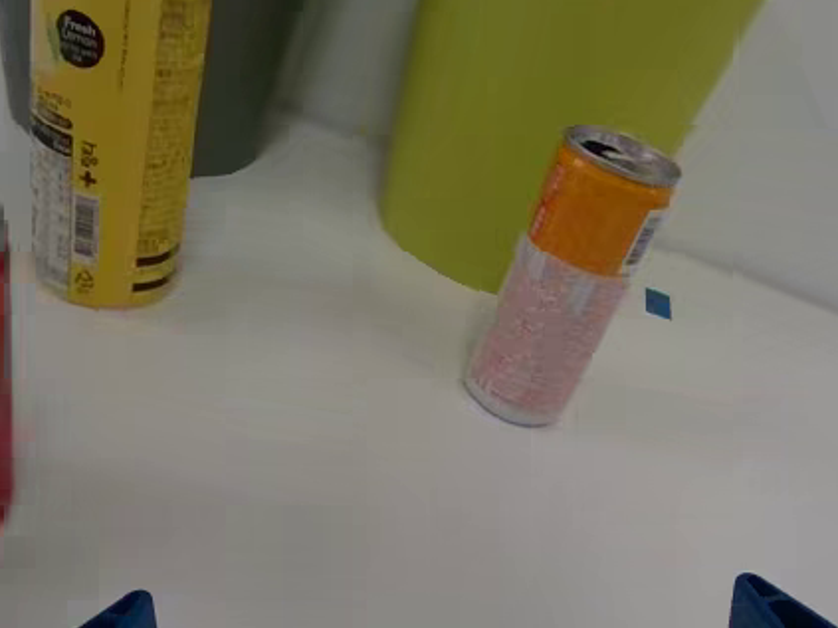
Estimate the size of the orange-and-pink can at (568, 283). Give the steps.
Physical size ≈ 13.9 cm
Edge pixels: (511, 421), (629, 138)
Apparent size = √((629 − 511)² + (421 − 138)²) = 307 px
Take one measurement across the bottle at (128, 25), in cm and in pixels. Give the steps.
Physical size ≈ 6.3 cm
Edge pixels: (32, 25), (209, 25)
Apparent size = 209 − 32 = 177 px
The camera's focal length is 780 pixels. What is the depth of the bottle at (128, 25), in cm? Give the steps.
Distance = focal length × physical size ÷ apparent size = 780 × 6.3 ÷ 177 = 27.8 cm
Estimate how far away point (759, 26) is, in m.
0.53
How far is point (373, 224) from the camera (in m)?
0.50
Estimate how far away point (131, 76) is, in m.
0.29
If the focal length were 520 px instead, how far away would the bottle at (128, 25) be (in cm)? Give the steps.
Distance = focal length × physical size ÷ apparent size = 520 × 6.3 ÷ 177 = 18.5 cm
